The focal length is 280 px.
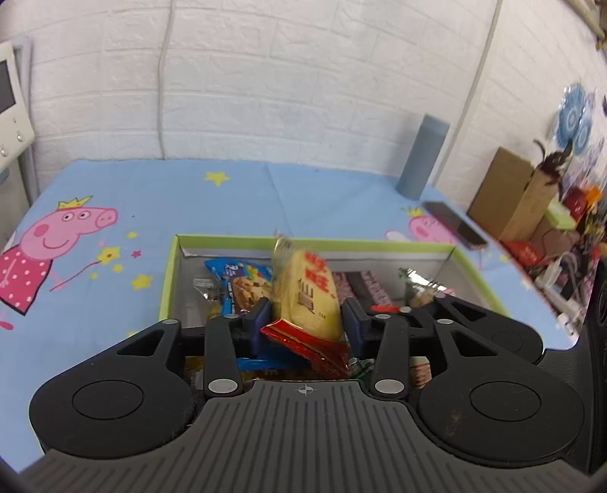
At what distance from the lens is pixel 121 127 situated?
408 mm

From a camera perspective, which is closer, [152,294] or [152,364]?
[152,364]

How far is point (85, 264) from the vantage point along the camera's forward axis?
0.812ft

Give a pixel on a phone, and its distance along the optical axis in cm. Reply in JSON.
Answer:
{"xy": [455, 224], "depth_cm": 53.3}

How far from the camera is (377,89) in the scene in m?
0.511

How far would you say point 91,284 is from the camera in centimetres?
23.2

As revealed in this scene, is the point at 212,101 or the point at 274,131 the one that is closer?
the point at 212,101

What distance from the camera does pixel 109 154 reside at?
429 mm

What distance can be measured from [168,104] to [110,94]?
0.117 meters

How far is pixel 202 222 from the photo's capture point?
0.360 m

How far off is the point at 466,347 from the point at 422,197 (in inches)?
23.23

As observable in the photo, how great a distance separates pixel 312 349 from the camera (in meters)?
0.129

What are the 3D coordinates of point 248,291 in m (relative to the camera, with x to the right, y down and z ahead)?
(-0.036, 0.032, 0.164)

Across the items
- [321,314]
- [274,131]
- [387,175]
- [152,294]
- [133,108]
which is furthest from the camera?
[387,175]

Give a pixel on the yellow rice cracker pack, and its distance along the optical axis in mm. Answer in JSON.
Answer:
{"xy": [310, 294], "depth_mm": 151}

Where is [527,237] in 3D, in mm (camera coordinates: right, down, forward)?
(769, -2, 784)

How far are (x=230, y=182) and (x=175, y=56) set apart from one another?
25.0 cm

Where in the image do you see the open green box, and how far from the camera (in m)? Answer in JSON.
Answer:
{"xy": [169, 266], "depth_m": 0.174}

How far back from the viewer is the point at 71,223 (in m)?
0.286

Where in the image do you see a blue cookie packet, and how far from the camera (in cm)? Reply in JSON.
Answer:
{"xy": [243, 283], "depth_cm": 17.0}

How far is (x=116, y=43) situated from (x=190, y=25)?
0.135 m
